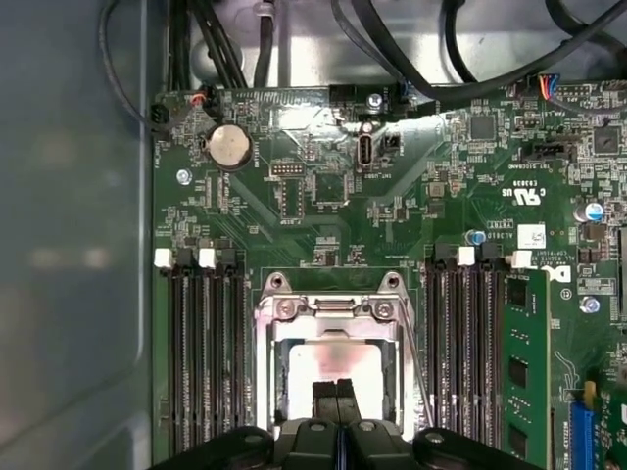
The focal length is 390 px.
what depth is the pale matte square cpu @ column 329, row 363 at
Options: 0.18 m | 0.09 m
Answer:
0.18 m
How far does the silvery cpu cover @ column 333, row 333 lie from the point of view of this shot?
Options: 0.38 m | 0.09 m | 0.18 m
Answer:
0.18 m
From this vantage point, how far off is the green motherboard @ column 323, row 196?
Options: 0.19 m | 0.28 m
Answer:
0.19 m
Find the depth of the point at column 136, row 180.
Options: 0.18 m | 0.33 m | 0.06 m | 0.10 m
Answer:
0.18 m
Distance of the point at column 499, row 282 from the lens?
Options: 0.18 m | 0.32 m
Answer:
0.18 m
